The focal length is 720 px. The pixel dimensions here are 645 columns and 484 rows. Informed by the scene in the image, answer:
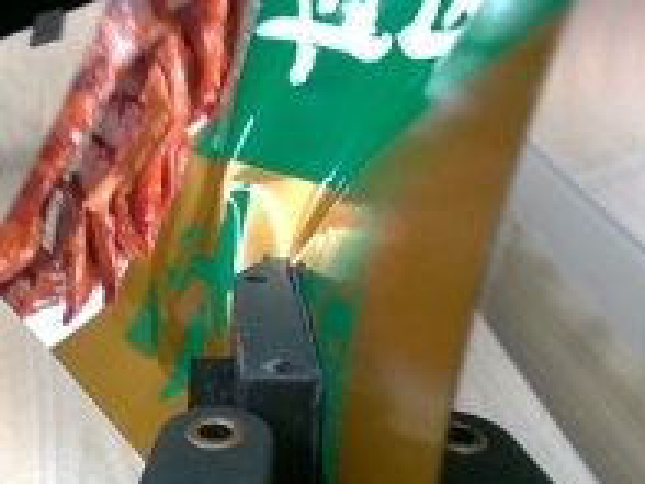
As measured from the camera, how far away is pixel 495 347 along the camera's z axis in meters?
0.227

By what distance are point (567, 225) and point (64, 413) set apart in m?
0.171

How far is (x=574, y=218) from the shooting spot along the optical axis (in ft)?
0.658

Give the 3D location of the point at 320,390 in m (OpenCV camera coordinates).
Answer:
(0.000, 0.017, 0.080)

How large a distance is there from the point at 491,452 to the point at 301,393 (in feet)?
0.067

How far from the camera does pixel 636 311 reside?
0.196 meters

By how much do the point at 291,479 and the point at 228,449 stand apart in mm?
16

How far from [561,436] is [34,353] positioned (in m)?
0.183

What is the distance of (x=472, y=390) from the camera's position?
0.218 m

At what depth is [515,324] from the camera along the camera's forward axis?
9.12 inches

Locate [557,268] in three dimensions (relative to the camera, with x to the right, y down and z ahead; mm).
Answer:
(75, 9, 243)

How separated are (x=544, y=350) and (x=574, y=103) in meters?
0.122

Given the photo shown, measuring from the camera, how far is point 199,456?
6.6 cm

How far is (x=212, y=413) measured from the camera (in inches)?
2.87

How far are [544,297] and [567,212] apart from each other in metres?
0.043

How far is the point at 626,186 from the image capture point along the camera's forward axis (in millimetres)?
265

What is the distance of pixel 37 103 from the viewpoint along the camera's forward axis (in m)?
0.398

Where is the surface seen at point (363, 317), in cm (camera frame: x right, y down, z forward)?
(0.4, 0.8, 7.5)
